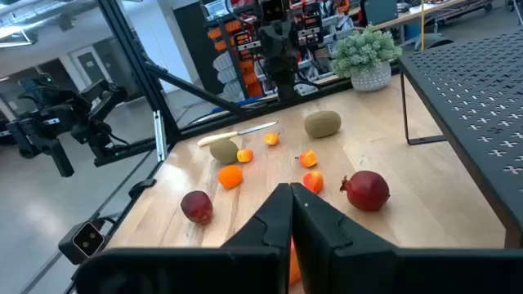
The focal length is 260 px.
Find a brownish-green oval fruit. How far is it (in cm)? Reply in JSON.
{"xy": [324, 121], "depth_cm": 50.5}
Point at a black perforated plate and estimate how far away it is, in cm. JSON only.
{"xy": [466, 74], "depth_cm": 24.2}
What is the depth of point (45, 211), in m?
2.893
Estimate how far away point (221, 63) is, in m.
2.791
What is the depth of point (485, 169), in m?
0.135
